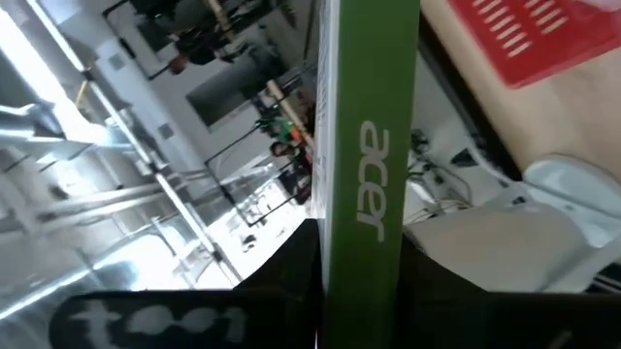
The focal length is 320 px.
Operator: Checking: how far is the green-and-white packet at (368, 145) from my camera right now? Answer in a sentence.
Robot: The depth of the green-and-white packet at (368, 145) is 5 cm.
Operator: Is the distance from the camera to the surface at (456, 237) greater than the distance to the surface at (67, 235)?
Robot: No.
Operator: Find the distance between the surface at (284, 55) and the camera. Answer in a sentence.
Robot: The camera is separated from the surface at (284, 55) by 452 cm.
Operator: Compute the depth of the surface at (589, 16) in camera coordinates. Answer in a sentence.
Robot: The camera depth at the surface at (589, 16) is 18 cm.
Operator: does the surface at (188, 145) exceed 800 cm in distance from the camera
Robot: No.
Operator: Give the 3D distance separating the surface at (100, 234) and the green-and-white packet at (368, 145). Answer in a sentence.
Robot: From the surface at (100, 234) to the green-and-white packet at (368, 145) it is 344 cm.
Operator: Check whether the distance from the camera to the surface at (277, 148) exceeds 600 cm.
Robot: No.
